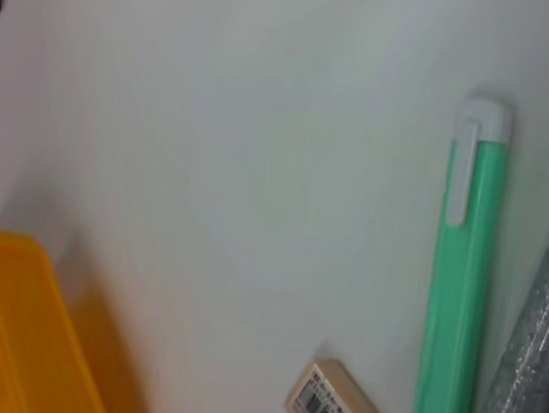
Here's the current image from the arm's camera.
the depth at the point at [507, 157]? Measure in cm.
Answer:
Roughly 21.3 centimeters from the viewpoint.
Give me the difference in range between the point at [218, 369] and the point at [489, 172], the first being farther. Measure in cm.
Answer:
Approximately 9.2 centimeters.
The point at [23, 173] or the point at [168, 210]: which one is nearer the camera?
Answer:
It's the point at [168, 210].
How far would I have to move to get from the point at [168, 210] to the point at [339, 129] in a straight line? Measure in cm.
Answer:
I get 10.7 centimeters.
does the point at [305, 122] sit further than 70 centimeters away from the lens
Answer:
no
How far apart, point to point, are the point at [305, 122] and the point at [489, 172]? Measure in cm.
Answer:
They're about 9.0 centimeters apart.
